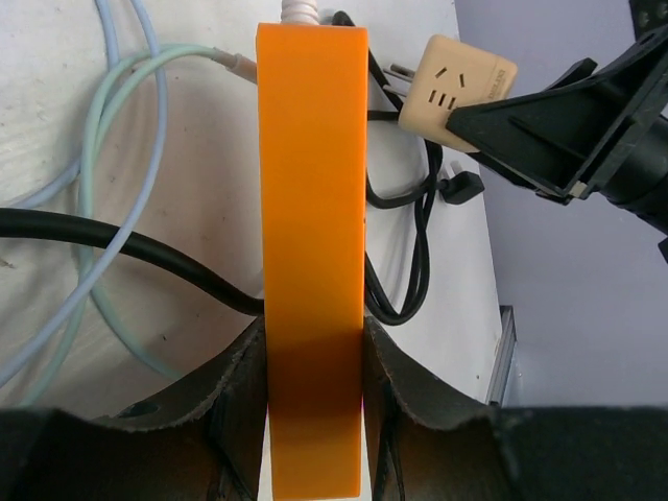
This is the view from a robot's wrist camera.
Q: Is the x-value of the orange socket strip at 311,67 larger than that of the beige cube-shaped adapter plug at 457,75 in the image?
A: no
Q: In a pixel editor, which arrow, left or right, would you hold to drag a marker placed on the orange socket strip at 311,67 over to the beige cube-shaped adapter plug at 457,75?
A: right
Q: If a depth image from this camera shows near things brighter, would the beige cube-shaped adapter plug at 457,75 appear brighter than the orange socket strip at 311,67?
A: no
